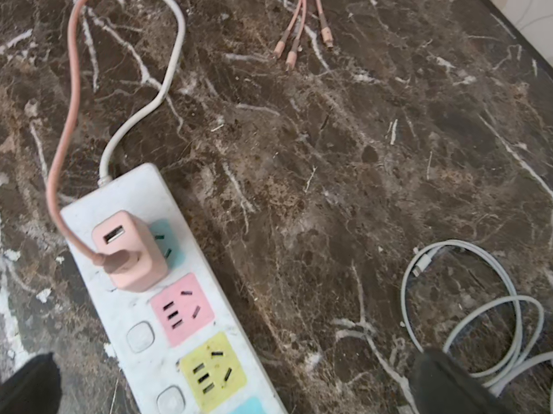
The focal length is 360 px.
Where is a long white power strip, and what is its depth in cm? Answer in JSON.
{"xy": [125, 189], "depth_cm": 27.2}
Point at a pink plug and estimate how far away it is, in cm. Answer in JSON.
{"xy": [131, 254], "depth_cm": 19.7}
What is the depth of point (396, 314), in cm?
28.7
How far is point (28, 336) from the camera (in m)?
0.261
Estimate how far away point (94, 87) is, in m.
0.333
